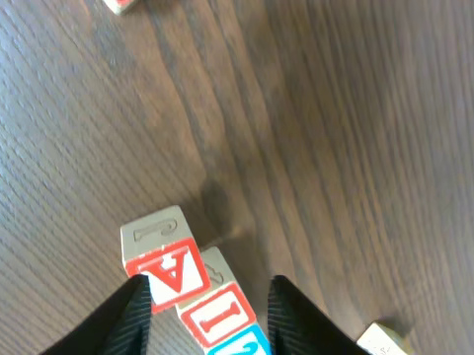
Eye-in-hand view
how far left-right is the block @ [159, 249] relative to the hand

2cm left or so.

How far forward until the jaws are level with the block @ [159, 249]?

The block @ [159, 249] is 3cm ahead.

